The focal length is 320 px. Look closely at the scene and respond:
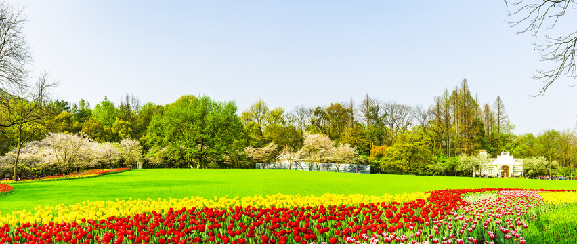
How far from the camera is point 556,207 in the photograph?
727 cm

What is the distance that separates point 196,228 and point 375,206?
315cm

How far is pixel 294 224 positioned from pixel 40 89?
25.4 m

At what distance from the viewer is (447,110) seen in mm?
51312

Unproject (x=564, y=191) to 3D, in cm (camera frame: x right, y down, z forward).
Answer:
(1090, 274, 1257)

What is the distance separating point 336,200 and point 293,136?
39.2 metres

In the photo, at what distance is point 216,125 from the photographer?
131 feet

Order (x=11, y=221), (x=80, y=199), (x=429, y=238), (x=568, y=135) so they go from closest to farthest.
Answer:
(x=429, y=238) → (x=11, y=221) → (x=80, y=199) → (x=568, y=135)

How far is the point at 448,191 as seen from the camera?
11.2m

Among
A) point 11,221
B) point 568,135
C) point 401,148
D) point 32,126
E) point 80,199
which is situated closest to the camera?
point 11,221

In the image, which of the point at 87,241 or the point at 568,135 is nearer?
the point at 87,241

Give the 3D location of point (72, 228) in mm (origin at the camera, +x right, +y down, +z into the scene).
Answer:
(-3387, 1670, 4984)

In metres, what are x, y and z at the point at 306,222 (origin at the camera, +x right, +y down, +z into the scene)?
(0.26, 1.47, 4.65)

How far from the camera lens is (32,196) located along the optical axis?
11430 mm

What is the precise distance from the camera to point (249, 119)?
51.3 metres

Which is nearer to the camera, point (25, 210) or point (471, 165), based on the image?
point (25, 210)

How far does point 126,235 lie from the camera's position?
4.32m

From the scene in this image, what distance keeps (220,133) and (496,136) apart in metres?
45.7

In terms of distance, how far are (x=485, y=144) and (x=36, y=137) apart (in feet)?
203

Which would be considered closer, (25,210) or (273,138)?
(25,210)

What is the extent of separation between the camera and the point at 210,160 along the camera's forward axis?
4456cm

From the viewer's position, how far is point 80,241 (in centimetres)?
436

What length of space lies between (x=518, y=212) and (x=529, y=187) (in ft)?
45.4
